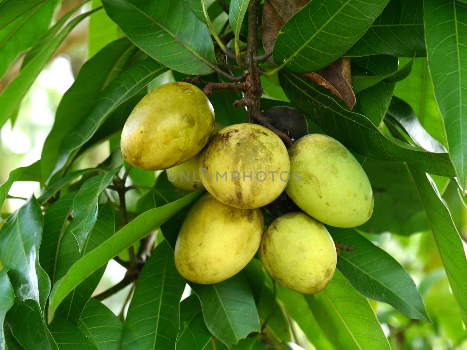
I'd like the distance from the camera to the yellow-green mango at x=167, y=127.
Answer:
21 inches.
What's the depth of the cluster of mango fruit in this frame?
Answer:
20 inches.
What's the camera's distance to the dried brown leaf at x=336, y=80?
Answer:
23 inches.
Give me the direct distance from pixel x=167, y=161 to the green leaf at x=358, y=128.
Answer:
7 inches.
